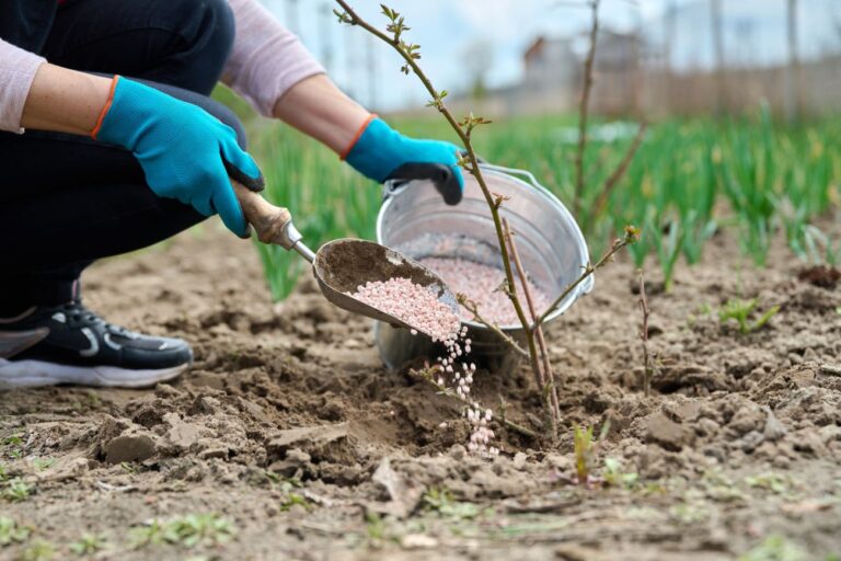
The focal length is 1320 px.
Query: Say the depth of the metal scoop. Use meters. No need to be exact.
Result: 1.3 meters
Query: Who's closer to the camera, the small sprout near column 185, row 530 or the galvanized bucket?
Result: the small sprout
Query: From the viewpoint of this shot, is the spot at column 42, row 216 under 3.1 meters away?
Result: yep
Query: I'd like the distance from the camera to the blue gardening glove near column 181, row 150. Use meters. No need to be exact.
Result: 1.2 meters
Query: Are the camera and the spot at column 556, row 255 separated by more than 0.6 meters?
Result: yep
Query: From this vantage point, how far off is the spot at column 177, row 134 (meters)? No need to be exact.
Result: 1.2 meters
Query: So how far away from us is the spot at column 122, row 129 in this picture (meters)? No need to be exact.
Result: 1.2 meters
